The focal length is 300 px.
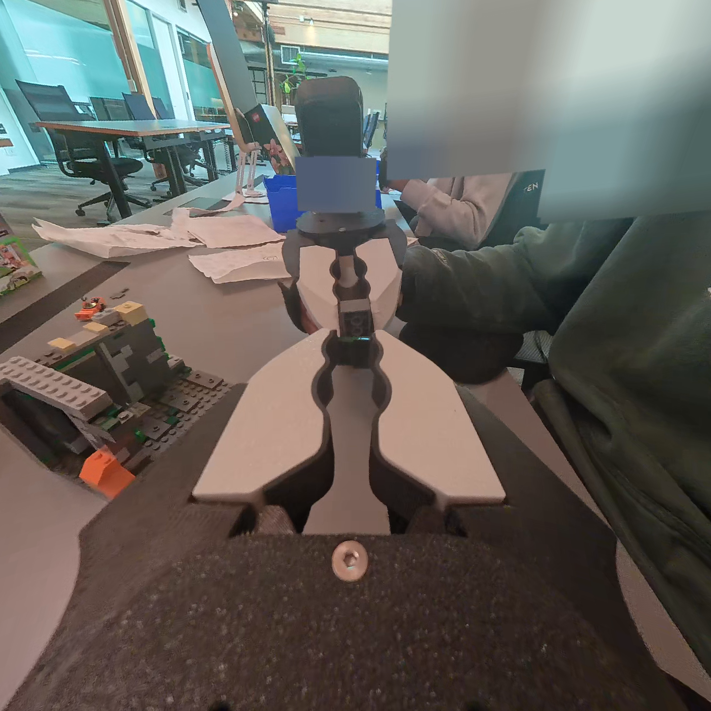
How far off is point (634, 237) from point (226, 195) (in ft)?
3.72

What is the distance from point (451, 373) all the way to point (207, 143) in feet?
16.48

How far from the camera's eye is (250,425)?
79 millimetres

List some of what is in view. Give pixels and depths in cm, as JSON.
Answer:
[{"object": "small green plate", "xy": [354, 339], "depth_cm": 13.6}]

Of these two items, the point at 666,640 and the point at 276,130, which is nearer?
the point at 666,640

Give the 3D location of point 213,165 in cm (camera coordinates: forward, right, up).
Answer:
(423.8, -201.2, 269.6)

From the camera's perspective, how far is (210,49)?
0.74 m

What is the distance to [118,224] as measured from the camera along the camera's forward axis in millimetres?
722

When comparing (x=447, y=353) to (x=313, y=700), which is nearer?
(x=313, y=700)

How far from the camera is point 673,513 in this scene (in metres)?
0.19

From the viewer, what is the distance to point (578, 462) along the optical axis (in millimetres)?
251

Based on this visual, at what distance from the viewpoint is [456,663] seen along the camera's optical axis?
39mm

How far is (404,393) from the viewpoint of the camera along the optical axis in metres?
0.09

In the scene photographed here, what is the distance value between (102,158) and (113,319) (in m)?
3.39

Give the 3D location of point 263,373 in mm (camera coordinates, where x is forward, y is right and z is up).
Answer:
(97, -30, -6)

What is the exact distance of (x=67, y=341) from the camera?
214 millimetres

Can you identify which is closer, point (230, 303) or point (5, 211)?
point (230, 303)

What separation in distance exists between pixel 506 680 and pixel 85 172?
393.2 centimetres
